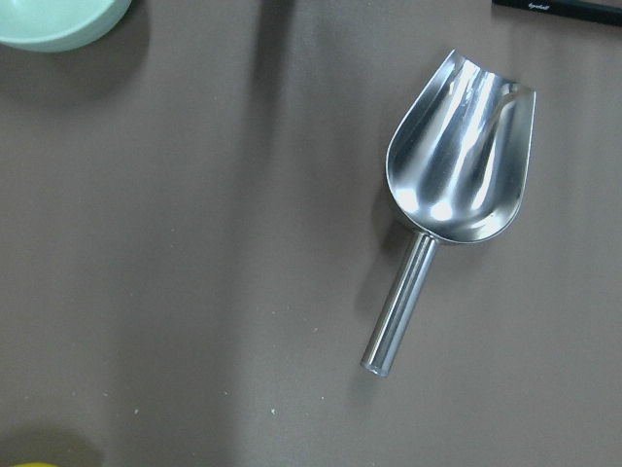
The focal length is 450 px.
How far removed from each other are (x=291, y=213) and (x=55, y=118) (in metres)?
0.183

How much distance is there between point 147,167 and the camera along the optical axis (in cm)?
32.6

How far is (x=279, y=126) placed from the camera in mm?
333

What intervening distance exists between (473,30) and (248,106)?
0.183 m

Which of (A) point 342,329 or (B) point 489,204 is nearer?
(B) point 489,204

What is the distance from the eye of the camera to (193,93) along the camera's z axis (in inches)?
13.00

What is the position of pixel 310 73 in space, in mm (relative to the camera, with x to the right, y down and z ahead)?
(-1, -119, 336)

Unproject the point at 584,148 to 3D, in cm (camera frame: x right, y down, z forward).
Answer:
(21.0, -6.4, 34.6)

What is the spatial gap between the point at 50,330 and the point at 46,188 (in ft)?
0.332

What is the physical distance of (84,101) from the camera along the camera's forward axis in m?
0.325

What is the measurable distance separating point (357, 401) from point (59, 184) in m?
0.266

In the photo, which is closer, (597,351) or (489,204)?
(489,204)

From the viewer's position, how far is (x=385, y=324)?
28.0 cm

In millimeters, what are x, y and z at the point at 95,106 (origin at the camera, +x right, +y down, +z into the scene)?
(-157, -91, 326)

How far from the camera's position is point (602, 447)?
13.28 inches

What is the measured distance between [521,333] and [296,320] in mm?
169

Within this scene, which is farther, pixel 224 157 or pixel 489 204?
pixel 224 157

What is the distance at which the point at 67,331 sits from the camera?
0.318 metres

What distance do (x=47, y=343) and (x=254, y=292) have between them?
0.491 ft

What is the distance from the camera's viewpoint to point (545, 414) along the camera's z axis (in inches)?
13.21

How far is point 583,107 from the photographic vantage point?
1.138 feet
